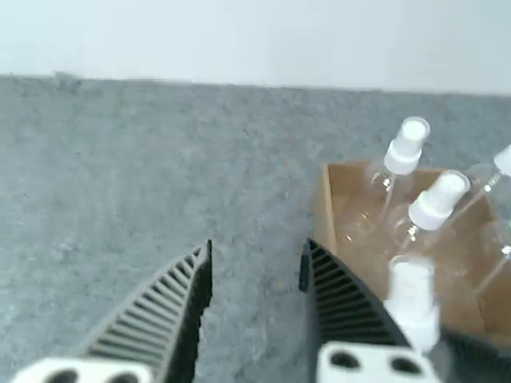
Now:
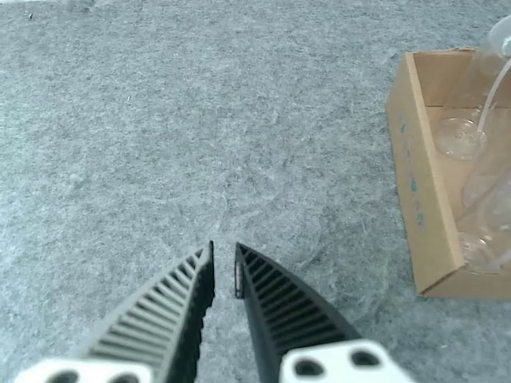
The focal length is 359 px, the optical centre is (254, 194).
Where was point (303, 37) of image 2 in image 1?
[255, 131]
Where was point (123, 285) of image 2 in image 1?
hidden
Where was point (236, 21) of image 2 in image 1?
[202, 112]
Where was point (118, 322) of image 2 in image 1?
on the gripper
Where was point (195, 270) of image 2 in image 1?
on the gripper
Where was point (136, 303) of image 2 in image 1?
on the gripper
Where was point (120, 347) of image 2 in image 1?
on the gripper
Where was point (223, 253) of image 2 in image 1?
hidden
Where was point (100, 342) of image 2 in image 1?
on the gripper
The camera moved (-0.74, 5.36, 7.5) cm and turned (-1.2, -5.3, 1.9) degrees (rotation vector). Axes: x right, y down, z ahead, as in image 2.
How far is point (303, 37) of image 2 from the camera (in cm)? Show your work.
In image 1: (255, 131)
Lens distortion: small
Corrected for the turn = (255, 131) rotated by (1.2, 5.3, -1.9) degrees = (286, 122)
Shift in y = 122 − 37 = 85 px
Pixels from centre = 122 − 194 = -72 px
Depth = (focal length × move down − pixels from centre × move ahead) / shift = (359 × 5.36 − (-72) × 7.5) / 85 = (1924.24 − (-540)) / 85 = 2464.24 / 85 = 29.0 cm
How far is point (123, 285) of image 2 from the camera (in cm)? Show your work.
In image 1: hidden, so can't triangulate
Depth ≈ 21.1 cm
